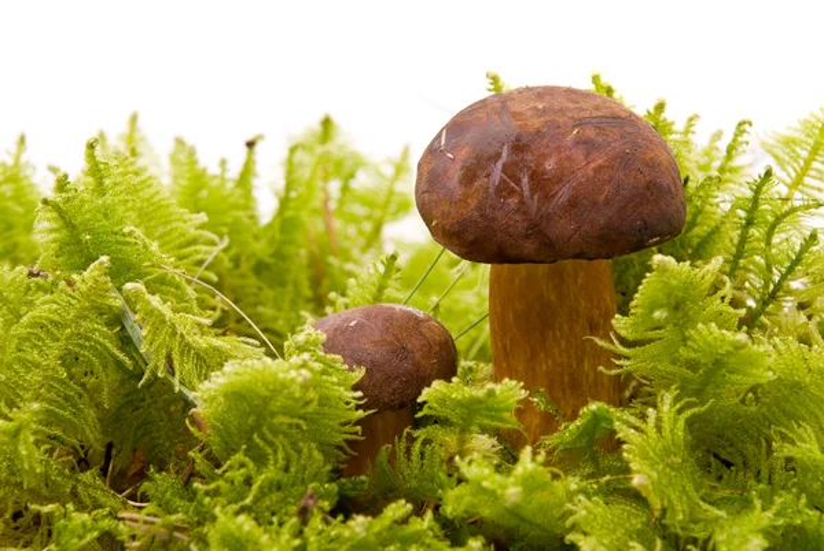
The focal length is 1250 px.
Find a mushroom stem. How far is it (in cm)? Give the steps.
Position in the image: (552, 337)
Edge pixels: (550, 264), (556, 429)
Size in pixels = √((556 - 550)² + (429 - 264)²) = 165 px
True size ≈ 3.3 cm
Depth = focal length · true size / size in pixels = 1250 · 3.3 / 165 = 25.0 cm
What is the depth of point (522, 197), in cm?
22.0
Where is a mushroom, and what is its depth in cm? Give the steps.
Position in the image: (550, 227)
Edge pixels: (541, 87), (558, 425)
Size in pixels = √((558 - 541)² + (425 - 87)²) = 338 px
True size ≈ 6.1 cm
Depth = focal length · true size / size in pixels = 1250 · 6.1 / 338 = 22.6 cm
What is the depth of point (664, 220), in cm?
22.2
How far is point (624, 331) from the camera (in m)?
0.21
